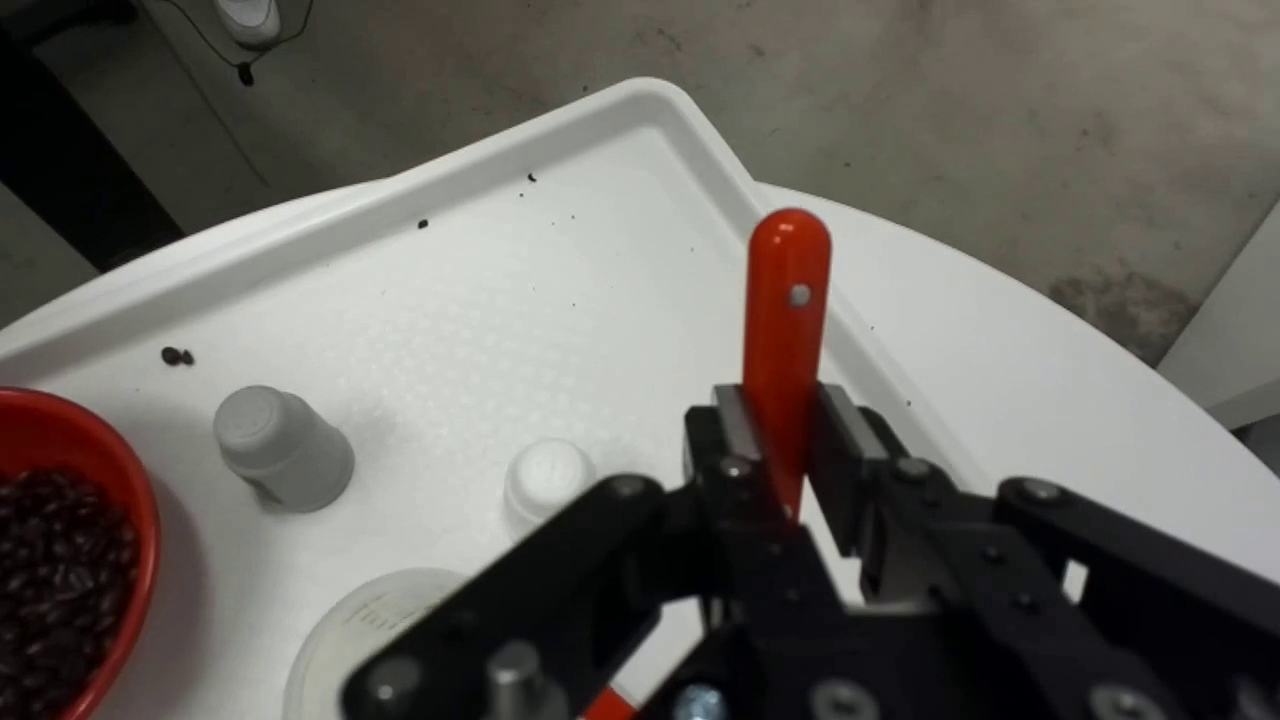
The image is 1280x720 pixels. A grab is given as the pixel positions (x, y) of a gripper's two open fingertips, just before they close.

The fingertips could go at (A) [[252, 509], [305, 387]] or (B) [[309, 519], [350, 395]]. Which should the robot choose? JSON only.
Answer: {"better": "A", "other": "slips"}

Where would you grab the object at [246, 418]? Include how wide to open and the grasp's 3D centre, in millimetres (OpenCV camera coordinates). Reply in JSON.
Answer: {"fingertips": [[228, 505], [338, 398]], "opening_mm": 61, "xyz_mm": [-151, 39, 315]}

